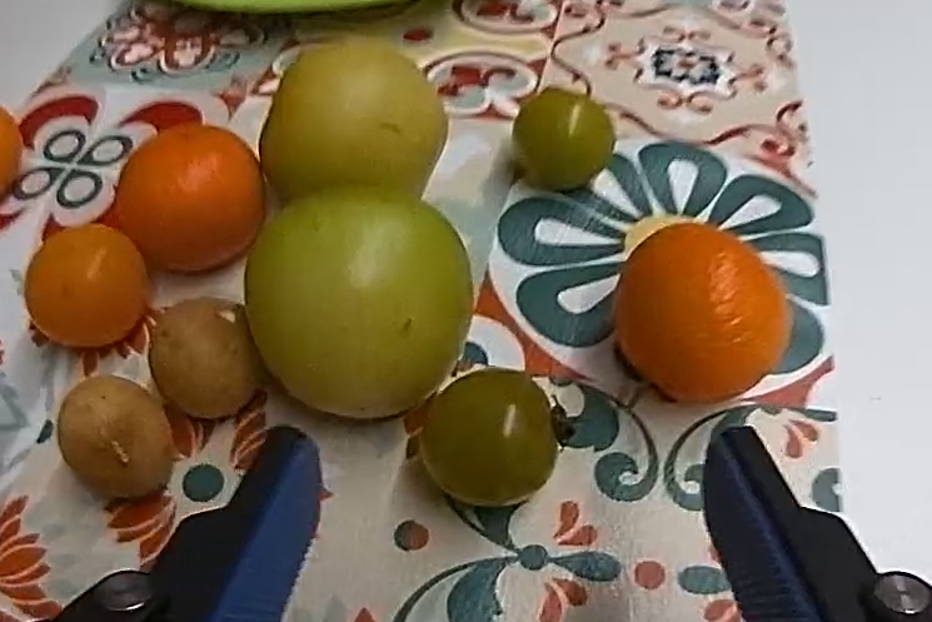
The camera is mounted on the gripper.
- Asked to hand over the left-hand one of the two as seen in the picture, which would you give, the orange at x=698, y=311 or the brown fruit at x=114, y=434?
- the brown fruit
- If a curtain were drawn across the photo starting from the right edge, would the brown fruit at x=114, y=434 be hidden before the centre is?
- no
